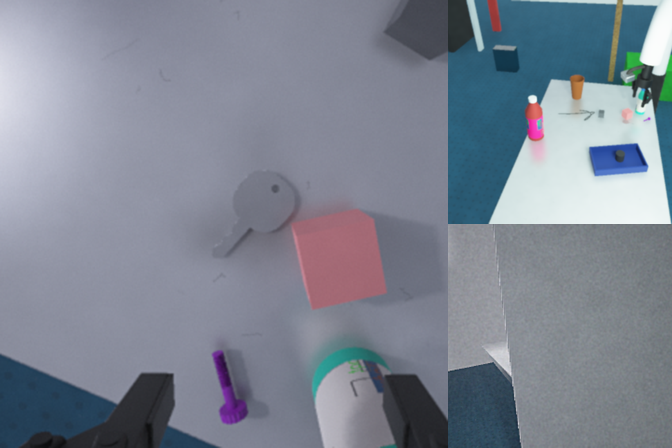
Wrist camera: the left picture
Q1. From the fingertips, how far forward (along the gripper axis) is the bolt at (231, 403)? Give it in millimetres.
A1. around 86 mm

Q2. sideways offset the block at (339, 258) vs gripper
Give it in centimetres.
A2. right: 2.6 cm

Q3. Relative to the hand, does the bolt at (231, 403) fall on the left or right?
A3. left

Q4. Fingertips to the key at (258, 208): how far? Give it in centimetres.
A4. around 10.5 cm

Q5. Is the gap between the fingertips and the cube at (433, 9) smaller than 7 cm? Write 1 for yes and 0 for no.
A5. 0

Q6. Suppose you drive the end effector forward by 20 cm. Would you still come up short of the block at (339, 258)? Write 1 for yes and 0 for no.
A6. 0

